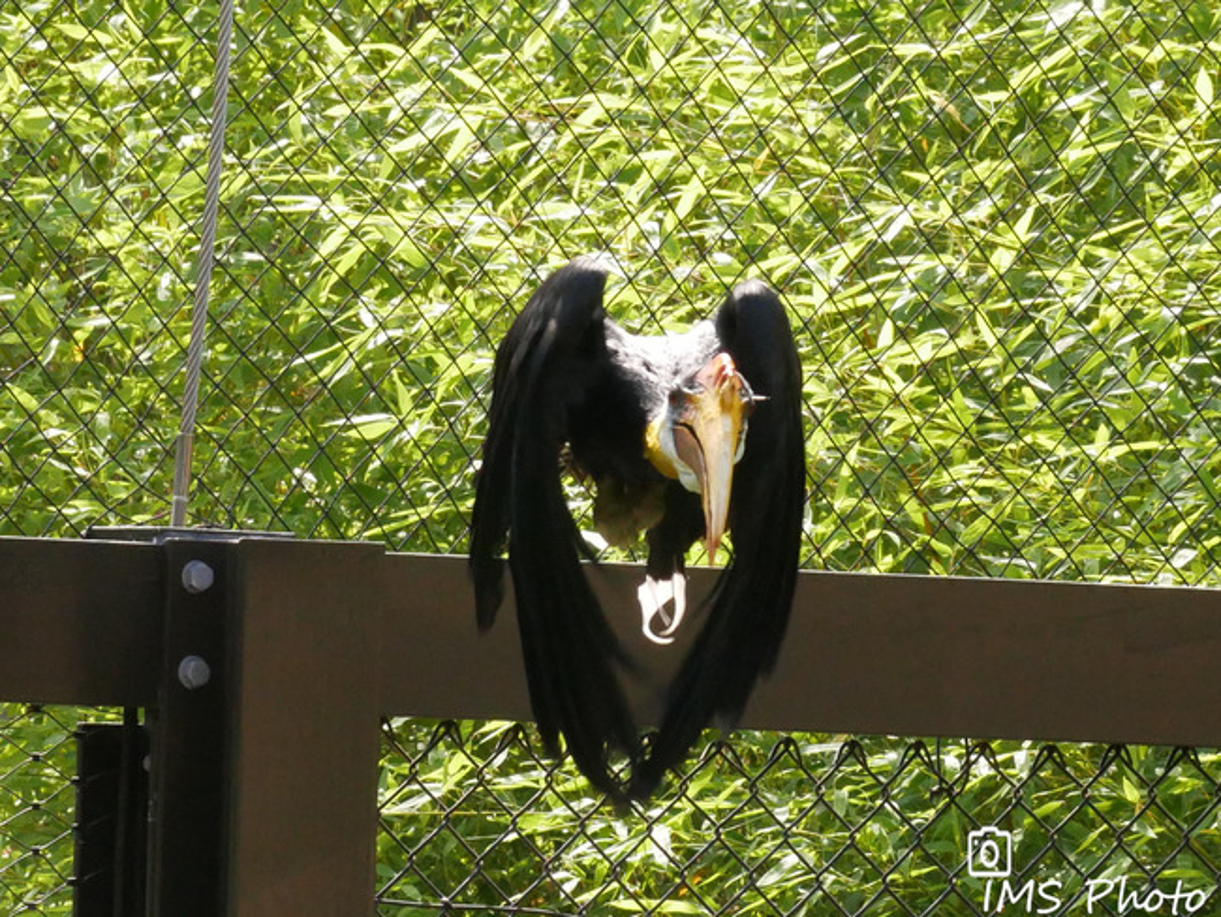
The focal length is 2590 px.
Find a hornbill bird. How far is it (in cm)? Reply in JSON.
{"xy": [650, 480], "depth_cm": 222.0}
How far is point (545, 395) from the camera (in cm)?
206.0
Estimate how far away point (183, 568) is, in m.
1.992
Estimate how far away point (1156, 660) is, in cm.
224.0
